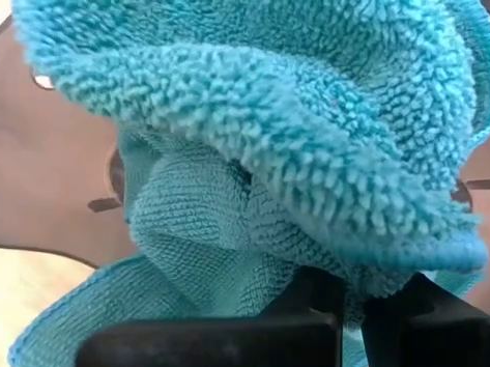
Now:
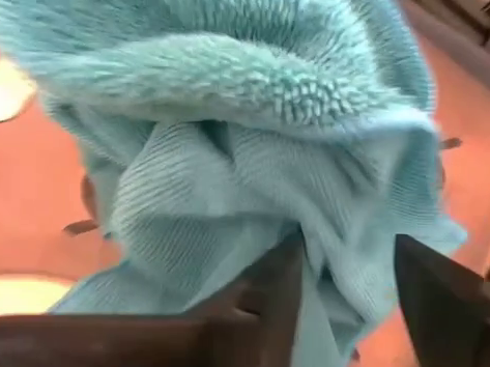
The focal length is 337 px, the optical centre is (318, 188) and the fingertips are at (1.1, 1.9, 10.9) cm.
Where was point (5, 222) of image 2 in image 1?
[32, 186]
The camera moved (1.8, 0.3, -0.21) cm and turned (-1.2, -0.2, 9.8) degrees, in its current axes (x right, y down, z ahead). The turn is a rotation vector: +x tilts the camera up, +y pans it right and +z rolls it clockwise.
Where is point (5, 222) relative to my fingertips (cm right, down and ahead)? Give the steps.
In image 1: (32, 186)
Lens distortion: small
Corrected for the turn = (32, 186) rotated by (1.2, 0.2, -9.8) degrees = (38, 227)
Shift in x = 38 - 5 = 33 px
Pixels from centre = 38 - 318 = -280 px
Depth = (focal length × move right - pixels from centre × move ahead) / shift = (337 × 1.8 - (-280) × (-0.21)) / 33 = (606.6 - 58.8) / 33 = 547.8 / 33 = 16.6 cm
Right of the camera ≈ -15.6 cm
Down from the camera ≈ 1.7 cm
Offset = (right, down, depth) - fingertips = (-15.6, 1.7, 16.6) - (1.1, 1.9, 10.9) = (-16.7, -0.2, 5.7) cm
Would closing now pinch that exact spot? no
